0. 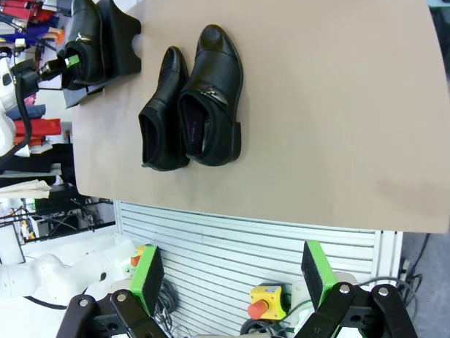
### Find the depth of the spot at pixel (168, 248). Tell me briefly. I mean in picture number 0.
It's 86.7 centimeters away.

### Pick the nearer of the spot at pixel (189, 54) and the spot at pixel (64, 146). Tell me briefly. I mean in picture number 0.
The spot at pixel (189, 54), by the look of it.

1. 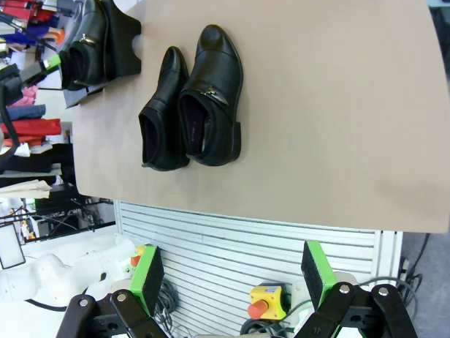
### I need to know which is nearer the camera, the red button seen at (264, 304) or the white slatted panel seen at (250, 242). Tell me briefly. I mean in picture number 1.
The nearer one is the red button.

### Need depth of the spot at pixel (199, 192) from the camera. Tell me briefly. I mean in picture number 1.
About 56.1 centimeters from the camera.

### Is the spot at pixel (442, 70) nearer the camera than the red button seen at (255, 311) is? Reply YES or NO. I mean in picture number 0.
YES

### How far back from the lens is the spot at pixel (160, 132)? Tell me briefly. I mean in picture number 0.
That's 49.3 centimeters.

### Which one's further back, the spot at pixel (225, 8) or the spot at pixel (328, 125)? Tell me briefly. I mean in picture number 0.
It would be the spot at pixel (225, 8).

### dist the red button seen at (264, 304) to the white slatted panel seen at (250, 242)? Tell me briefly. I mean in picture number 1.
Estimated: 16.3 centimeters.

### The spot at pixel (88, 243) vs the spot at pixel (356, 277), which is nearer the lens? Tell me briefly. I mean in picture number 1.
Should be the spot at pixel (356, 277).

